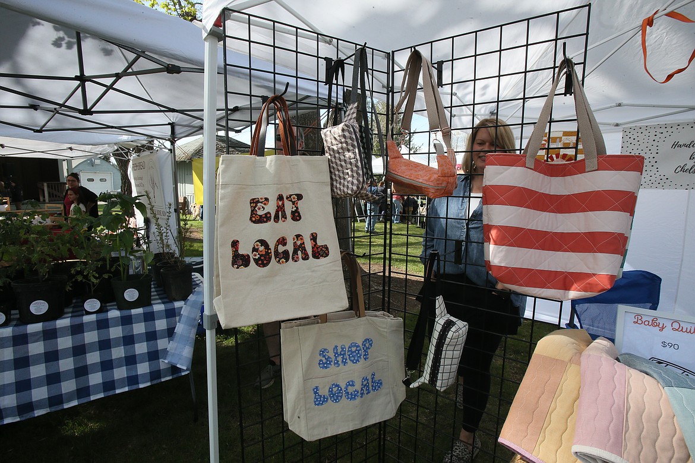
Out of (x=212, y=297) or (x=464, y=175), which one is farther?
(x=464, y=175)

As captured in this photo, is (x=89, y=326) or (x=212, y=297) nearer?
(x=212, y=297)

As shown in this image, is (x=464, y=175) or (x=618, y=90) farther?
(x=618, y=90)

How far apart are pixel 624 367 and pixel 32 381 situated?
8.14 ft

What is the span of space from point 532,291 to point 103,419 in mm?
2838

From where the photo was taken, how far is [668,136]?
2629 mm

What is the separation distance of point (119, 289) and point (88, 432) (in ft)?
3.60

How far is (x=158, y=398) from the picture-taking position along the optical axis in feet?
8.70

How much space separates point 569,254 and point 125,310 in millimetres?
2179

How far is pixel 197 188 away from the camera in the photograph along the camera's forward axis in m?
8.07

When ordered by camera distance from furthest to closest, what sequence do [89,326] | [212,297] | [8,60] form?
[8,60] > [89,326] > [212,297]

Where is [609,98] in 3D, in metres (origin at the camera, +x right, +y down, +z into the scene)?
(2.64, -1.34, 3.58)

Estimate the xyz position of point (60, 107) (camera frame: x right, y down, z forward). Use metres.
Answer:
(-3.03, -1.30, 3.75)

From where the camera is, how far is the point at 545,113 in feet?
3.31

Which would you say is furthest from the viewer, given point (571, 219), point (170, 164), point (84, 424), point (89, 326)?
point (170, 164)

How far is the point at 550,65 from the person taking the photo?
3.25m

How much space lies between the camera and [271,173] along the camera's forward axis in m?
1.03

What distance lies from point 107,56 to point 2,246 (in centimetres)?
201

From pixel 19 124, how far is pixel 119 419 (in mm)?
4582

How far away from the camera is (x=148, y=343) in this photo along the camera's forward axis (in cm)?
210

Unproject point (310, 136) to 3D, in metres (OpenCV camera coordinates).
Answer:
(-0.26, -0.67, 2.50)

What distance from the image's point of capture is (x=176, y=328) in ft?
7.07

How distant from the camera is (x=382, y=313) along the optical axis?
1.41 m
